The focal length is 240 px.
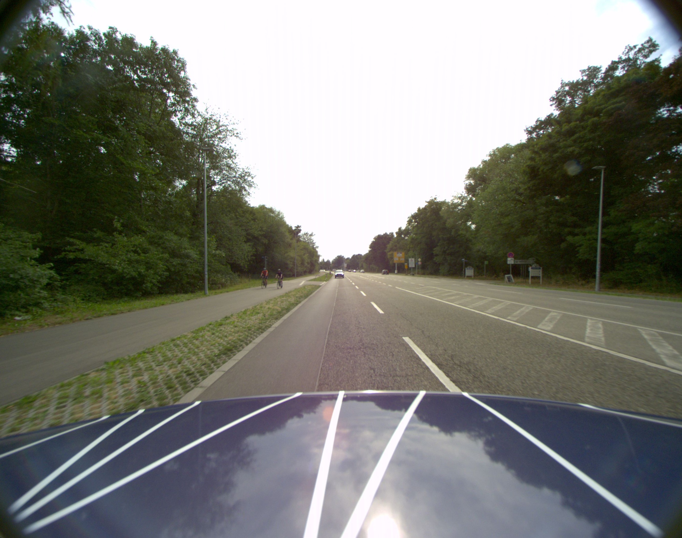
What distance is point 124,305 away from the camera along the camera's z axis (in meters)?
10.0

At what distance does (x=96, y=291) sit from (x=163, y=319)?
14.3ft

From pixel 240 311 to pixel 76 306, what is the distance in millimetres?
5574

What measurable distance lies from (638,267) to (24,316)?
3239 centimetres

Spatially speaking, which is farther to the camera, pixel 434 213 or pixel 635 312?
pixel 434 213

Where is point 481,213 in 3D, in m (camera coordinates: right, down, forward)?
(15.47, -6.42, 26.67)

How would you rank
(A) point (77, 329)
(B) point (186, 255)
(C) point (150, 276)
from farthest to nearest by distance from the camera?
(B) point (186, 255), (C) point (150, 276), (A) point (77, 329)

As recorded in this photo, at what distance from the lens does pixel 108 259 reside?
33.9ft

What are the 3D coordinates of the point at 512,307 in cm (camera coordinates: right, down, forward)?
(703, 148, 988)

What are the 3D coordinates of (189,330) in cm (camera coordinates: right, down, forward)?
(-431, 166, 677)

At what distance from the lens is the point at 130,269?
10.8 meters

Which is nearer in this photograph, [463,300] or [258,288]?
[463,300]

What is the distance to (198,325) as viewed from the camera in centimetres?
738

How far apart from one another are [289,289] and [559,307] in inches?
664

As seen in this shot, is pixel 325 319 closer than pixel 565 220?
Yes

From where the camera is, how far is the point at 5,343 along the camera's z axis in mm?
5428

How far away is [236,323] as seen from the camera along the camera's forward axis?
763cm

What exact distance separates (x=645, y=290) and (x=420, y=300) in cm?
1564

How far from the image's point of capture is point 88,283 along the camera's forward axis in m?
10.3

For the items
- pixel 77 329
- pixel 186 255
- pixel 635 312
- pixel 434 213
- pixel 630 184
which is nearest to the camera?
pixel 77 329

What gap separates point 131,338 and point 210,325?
6.18ft

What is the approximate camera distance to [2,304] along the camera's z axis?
6123 millimetres

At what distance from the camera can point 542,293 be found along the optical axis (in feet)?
49.4
